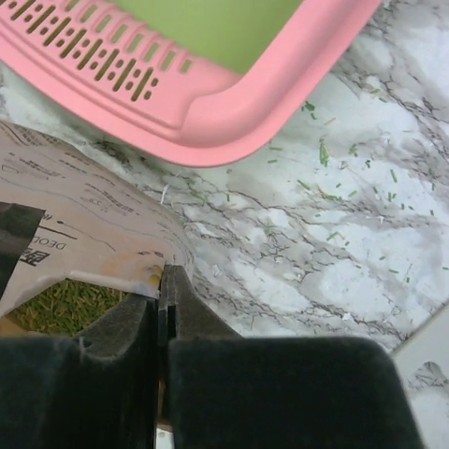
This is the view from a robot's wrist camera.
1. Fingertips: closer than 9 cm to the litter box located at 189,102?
Nope.
